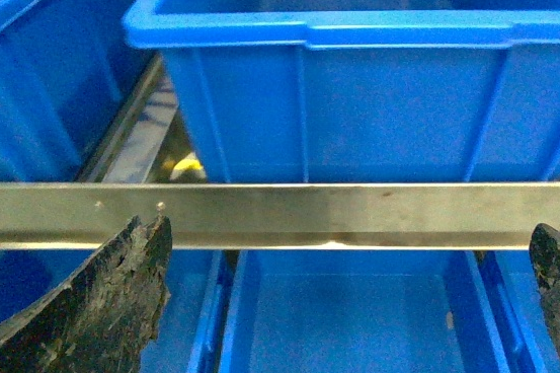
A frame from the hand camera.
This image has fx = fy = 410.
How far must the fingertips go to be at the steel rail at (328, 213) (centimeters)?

About 22.1 cm.

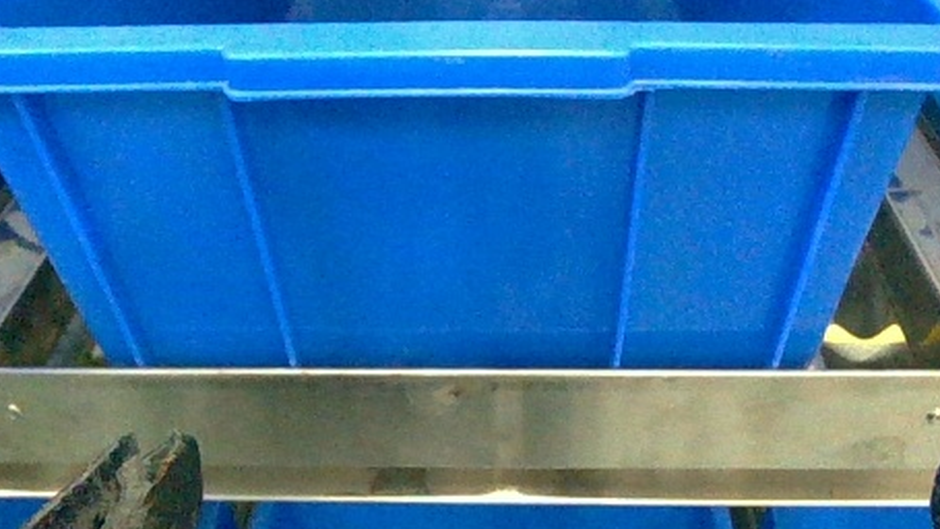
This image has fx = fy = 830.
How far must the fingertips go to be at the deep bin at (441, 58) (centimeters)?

About 16.6 cm.

